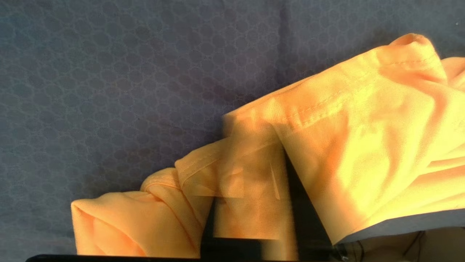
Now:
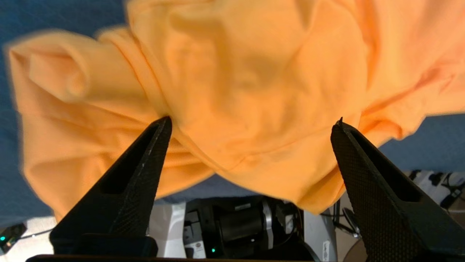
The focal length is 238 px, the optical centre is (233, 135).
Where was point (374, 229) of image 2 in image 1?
on the gripper
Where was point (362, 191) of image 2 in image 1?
on the gripper
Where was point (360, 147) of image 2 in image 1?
on the gripper
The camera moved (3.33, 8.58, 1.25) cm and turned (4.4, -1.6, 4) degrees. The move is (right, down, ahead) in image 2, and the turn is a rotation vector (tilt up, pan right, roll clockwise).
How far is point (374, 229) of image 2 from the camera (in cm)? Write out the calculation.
In image 1: it moves with the camera, so can't triangulate
Estimated depth ≈ 8.3 cm
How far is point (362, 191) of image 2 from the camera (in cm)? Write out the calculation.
In image 1: it moves with the camera, so can't triangulate
Estimated depth ≈ 9.1 cm
